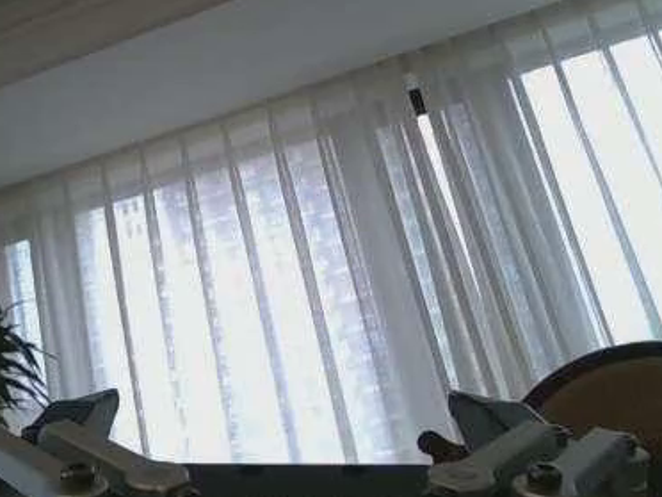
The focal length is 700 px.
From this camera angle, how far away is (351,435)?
8.051 ft

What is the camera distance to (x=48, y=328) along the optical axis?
2.772 m

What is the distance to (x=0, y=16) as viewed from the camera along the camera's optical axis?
2.051 m

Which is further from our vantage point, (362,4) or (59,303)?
(59,303)

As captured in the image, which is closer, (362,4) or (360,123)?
(362,4)

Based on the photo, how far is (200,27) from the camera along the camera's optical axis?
6.714 ft

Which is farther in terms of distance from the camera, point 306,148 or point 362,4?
point 306,148

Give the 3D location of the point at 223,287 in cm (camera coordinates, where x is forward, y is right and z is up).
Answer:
(266.6, -41.6, -15.1)

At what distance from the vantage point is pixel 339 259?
260.9 cm

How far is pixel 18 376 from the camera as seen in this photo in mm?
2225

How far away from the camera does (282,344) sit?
101.39 inches

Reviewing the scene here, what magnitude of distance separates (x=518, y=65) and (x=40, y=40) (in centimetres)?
170.2

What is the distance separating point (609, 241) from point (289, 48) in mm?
1263

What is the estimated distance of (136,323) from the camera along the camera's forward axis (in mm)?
2697

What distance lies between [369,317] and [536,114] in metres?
0.955

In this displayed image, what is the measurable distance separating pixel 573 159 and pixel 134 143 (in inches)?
65.14

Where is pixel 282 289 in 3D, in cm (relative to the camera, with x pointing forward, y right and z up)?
(262.4, -18.7, -15.4)

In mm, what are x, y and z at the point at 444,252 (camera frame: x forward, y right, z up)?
(2553, 398, -13)

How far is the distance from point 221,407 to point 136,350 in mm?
420

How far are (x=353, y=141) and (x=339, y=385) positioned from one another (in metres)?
0.922

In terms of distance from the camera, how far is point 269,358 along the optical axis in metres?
2.570
